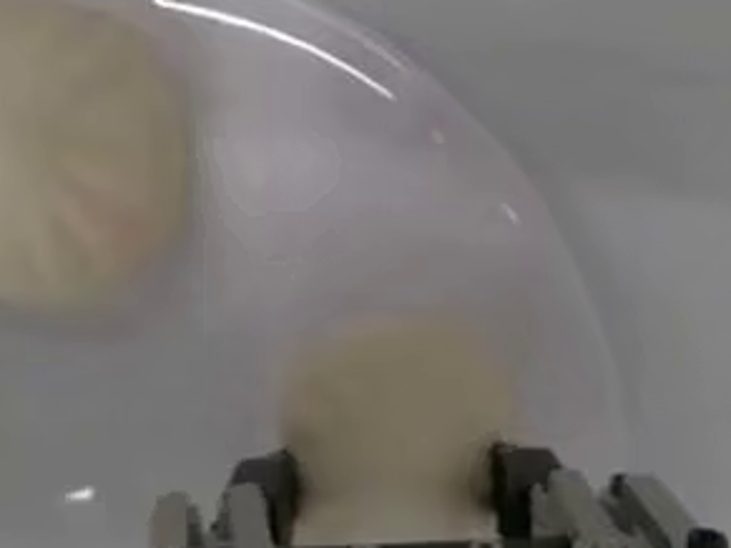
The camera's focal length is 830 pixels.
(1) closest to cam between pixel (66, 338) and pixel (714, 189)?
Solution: Pixel (66, 338)
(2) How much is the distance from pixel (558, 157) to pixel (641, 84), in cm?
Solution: 4.2 centimeters
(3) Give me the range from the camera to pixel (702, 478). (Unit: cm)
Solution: 29.2 centimeters
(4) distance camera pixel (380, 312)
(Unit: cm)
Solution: 25.8 centimeters
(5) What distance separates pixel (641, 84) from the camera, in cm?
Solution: 29.3 centimeters
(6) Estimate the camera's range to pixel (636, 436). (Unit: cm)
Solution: 28.7 centimeters
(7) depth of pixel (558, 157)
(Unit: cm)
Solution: 28.5 centimeters
